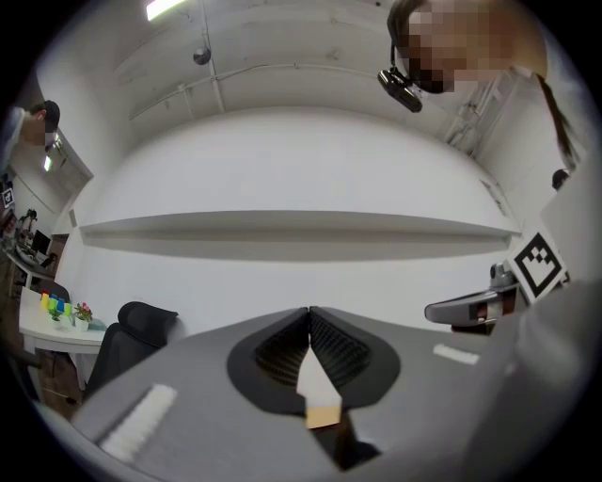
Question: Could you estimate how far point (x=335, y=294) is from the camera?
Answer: 53.0 centimeters from the camera.

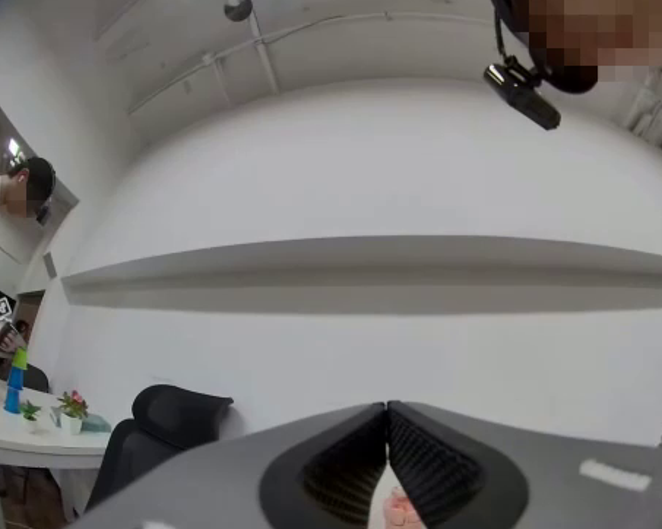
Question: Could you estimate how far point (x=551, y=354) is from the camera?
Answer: 36.8 centimeters from the camera.

